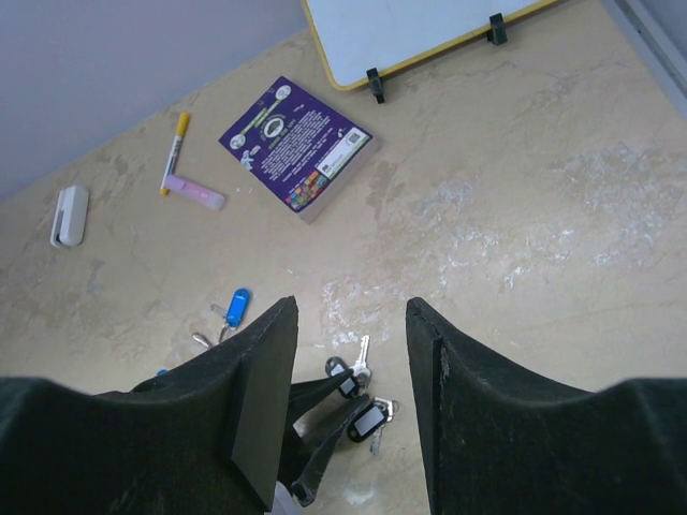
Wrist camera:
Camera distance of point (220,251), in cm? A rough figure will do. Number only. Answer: 56
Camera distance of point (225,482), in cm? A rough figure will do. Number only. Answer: 7
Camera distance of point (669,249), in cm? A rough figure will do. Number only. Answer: 36
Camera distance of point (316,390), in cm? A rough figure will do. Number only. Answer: 39
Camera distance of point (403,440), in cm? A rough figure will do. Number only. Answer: 39
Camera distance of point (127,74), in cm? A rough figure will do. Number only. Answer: 65
